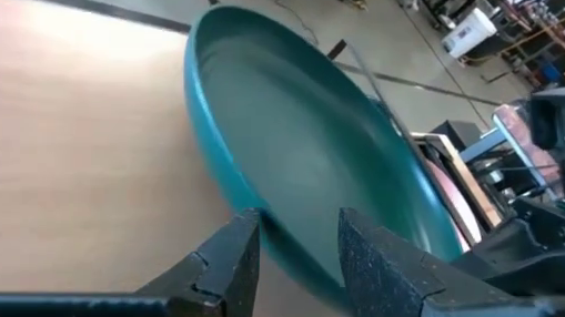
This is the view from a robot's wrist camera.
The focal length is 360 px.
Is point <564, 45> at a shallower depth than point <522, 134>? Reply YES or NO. NO.
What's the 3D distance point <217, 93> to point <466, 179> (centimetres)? 70.1 centimeters.
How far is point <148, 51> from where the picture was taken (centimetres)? 19.7 centimeters.
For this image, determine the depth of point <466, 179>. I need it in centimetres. 75.0 centimeters.
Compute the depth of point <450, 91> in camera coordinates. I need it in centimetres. 417.2 centimeters.
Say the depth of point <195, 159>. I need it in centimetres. 17.7 centimeters.
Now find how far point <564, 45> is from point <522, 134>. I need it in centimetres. 398.9 centimeters.
